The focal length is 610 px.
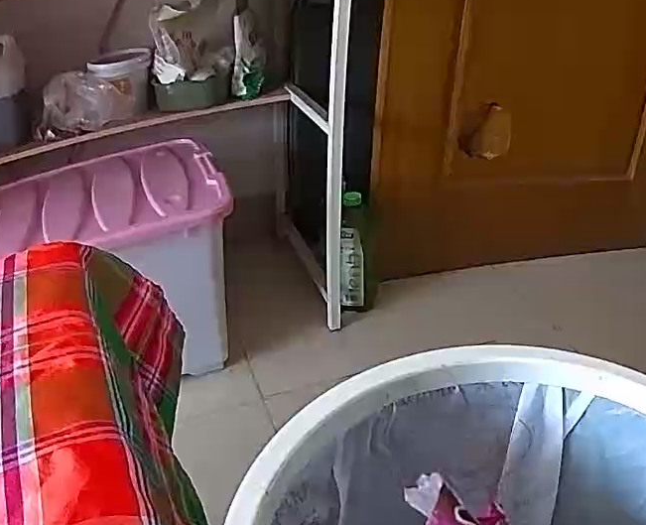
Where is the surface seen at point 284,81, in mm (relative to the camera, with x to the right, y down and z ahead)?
(-93, -376, 1233)

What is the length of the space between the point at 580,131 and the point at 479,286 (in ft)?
1.35

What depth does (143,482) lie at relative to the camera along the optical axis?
0.24 metres

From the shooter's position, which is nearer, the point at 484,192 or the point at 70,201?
the point at 70,201

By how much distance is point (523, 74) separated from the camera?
114.0cm

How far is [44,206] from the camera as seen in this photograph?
95.4cm

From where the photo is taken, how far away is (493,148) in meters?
1.21

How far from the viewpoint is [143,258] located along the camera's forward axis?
0.87m

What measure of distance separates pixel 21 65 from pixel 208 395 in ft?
2.38

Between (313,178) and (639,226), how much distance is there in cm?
83.4

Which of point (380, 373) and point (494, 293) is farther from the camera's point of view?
point (494, 293)

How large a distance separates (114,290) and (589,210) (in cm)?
120.5

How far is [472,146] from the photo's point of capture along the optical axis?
1.19m

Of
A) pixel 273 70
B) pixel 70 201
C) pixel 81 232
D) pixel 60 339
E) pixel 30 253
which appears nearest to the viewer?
pixel 60 339

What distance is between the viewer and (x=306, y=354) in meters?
1.09

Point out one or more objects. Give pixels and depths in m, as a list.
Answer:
- closed wooden door (548,25): 1.094 m
- pink-lidded storage box (102,213): 0.905 m

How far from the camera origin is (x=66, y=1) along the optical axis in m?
1.09

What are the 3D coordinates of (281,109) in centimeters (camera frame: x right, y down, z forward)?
(-10.2, -33.8, 132.0)
